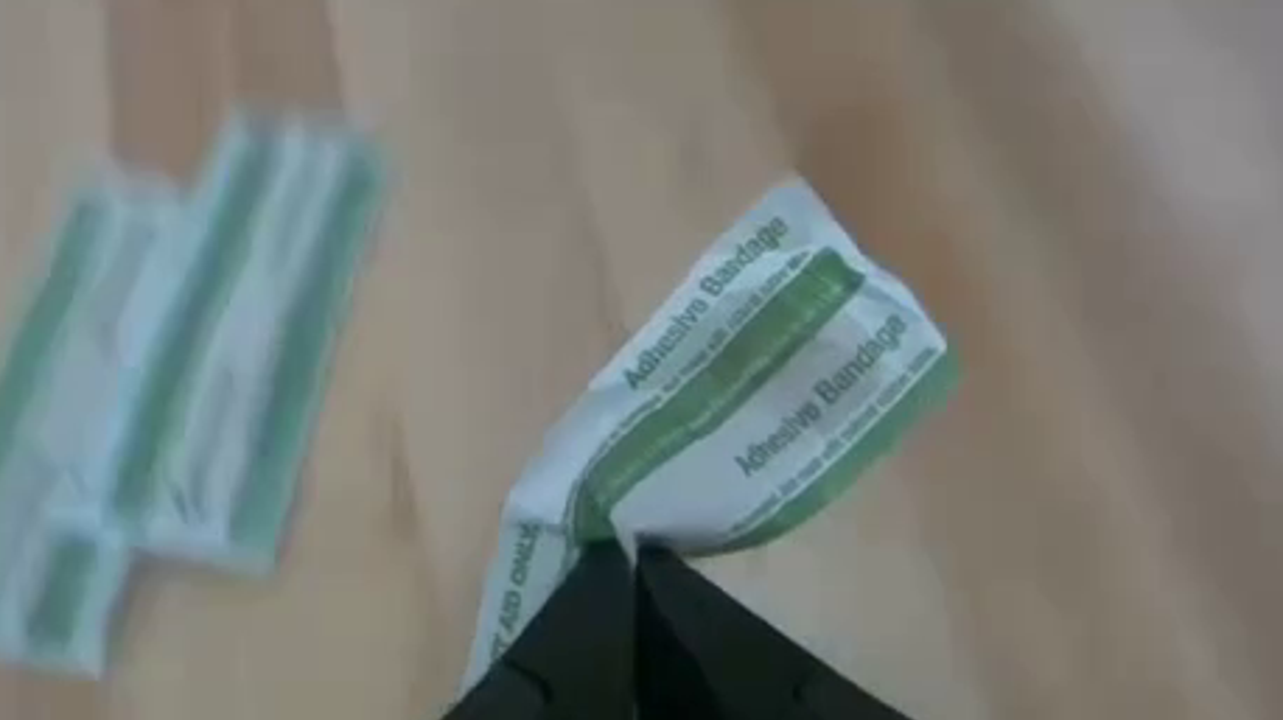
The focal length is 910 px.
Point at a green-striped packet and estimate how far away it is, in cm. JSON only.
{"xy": [18, 586], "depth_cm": 14.6}
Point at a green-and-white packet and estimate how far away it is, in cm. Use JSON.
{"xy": [782, 368], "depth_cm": 11.4}
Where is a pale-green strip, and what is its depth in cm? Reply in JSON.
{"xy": [813, 295], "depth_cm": 11.4}
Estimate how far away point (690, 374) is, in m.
0.12
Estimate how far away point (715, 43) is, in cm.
20.2
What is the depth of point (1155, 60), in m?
0.21
